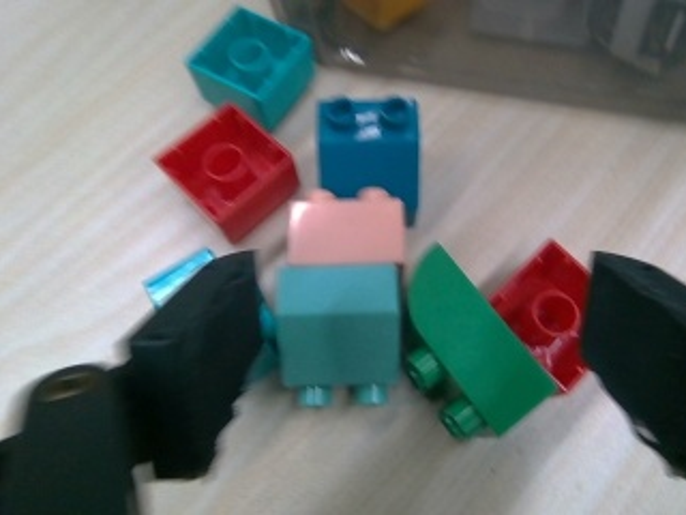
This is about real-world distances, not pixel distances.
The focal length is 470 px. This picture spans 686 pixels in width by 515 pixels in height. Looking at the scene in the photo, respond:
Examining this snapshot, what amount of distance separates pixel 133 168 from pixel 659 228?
0.191 meters

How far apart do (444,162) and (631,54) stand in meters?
0.080

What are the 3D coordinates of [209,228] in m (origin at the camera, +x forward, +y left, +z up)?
(0.167, 0.046, 0.010)

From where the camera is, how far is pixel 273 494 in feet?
0.442

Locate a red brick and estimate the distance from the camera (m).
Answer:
(549, 307), 0.129 m

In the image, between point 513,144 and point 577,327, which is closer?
point 577,327

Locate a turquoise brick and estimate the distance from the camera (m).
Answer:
[251,65], 0.173 m

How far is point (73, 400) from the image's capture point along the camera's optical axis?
0.214 feet

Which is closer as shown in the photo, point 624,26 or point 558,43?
point 624,26

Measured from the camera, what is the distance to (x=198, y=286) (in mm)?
85

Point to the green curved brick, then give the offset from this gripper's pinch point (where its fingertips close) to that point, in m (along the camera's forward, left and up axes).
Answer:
(472, 331), offset (0.003, -0.013, -0.011)

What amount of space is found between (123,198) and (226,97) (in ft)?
0.170

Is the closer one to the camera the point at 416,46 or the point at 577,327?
the point at 577,327

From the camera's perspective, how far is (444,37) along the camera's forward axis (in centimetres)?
18.8

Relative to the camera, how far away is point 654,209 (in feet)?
0.513

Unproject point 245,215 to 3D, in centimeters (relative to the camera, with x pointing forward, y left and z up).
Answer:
(15.2, 3.1, 1.3)

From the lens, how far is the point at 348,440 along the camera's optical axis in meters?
0.138

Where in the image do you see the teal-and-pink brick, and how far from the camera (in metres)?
[344, 295], 0.121 metres

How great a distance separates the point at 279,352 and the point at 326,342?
0.53 inches

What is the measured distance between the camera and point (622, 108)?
167 mm

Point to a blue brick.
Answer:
(367,151)

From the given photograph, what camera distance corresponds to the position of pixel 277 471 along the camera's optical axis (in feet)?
0.449
